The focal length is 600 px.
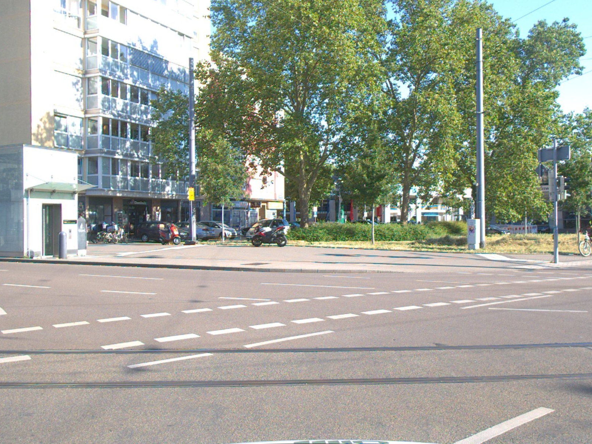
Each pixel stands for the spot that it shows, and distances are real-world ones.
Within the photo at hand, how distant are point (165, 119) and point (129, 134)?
504 cm

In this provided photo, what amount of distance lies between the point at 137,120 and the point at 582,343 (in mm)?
43011

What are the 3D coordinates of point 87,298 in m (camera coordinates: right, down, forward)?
(-4.06, 1.42, 11.74)

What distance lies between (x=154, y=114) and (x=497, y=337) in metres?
36.0

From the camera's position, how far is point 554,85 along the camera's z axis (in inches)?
1946

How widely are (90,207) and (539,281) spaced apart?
36.2 meters

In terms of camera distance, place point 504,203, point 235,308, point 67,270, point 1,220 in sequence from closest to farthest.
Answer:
point 235,308
point 67,270
point 1,220
point 504,203

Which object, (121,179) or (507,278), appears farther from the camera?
(121,179)

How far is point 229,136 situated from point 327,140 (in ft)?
25.1

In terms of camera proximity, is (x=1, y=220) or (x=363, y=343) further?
(x=1, y=220)

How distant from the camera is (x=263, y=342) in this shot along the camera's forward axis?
755 cm

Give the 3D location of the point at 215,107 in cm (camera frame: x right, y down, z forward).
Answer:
(-552, -747, 4087)

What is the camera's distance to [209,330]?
27.2ft

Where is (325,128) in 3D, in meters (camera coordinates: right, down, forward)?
(2.31, -7.05, 46.99)

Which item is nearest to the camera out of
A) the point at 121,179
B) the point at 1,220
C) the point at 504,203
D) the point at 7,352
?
the point at 7,352

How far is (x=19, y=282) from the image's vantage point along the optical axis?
14.6m

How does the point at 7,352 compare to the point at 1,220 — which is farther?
the point at 1,220

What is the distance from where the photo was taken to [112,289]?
1309 cm

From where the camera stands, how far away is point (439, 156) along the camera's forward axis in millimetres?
39698

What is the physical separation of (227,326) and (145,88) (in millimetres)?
41422

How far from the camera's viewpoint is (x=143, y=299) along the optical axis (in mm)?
11317

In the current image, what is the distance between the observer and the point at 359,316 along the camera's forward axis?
9.19m

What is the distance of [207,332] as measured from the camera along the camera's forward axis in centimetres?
808
